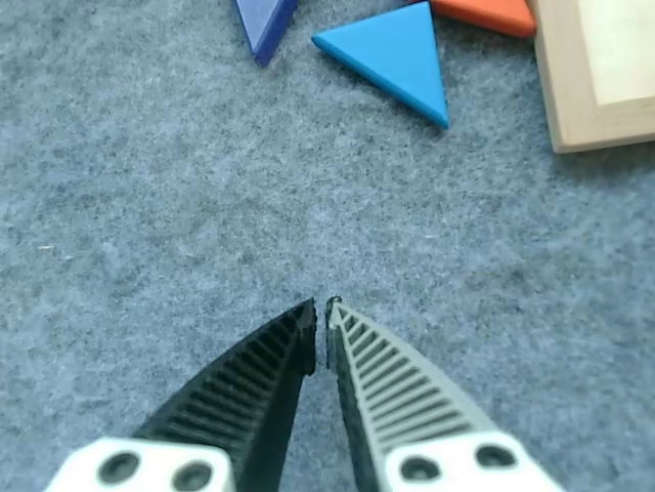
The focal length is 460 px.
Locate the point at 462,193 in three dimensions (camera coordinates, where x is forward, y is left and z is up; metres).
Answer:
(0.125, -0.036, 0.014)

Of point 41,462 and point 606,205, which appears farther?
point 41,462

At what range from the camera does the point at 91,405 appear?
138 millimetres

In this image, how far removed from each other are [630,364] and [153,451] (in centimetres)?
11.3

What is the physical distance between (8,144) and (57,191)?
0.024 m

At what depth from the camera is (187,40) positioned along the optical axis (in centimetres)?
14.0

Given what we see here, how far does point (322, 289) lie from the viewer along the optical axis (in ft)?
0.424

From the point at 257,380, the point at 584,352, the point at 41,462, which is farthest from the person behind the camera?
the point at 41,462

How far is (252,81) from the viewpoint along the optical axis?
0.136m

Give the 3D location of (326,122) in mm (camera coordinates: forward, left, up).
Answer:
(132, 0, 35)

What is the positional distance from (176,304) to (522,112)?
110 mm

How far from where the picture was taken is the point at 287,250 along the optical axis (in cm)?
13.2

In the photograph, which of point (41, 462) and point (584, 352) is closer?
point (584, 352)

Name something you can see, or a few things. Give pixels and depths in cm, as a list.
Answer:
- blue triangle (394, 57): 12.2 cm

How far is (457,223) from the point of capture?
125 mm

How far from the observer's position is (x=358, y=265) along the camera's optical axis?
0.421ft

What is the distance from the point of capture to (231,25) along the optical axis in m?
0.138
